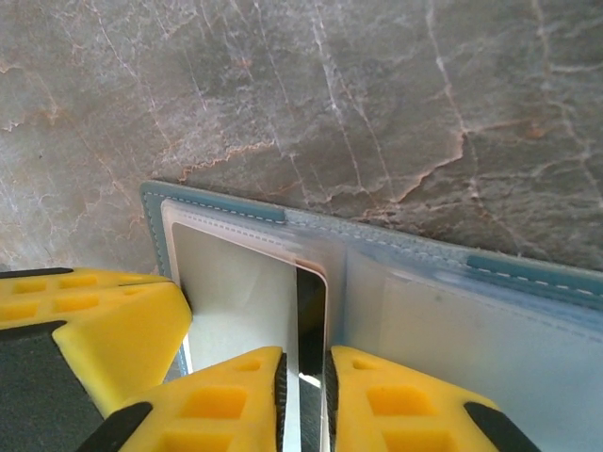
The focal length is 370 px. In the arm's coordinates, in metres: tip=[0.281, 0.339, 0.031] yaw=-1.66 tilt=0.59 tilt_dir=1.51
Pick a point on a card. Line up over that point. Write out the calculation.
Card: at (247, 301)
Going straight down, the gripper lands at: (313, 354)
Offset right in the image ≈ -0.022 m
Offset up in the image ≈ 0.007 m
Image right, in the arm's axes = (cos(yaw), sin(yaw)) = (cos(-1.66), sin(-1.66)) = (-0.089, -0.996)
Image up, in the arm's axes = (-sin(yaw), cos(yaw)) = (0.996, -0.089)
Move = offset right · image right + offset up · image up = -0.022 · (-0.089, -0.996) + 0.007 · (0.996, -0.089) = (0.009, 0.021) m
New position = tip + move = (0.281, 0.339) + (0.009, 0.021) = (0.290, 0.360) m
Distance to move = √(0.009² + 0.021²) = 0.023 m
Lined up before the move (within 0.02 m)? 0.023 ≥ 0.02, so no
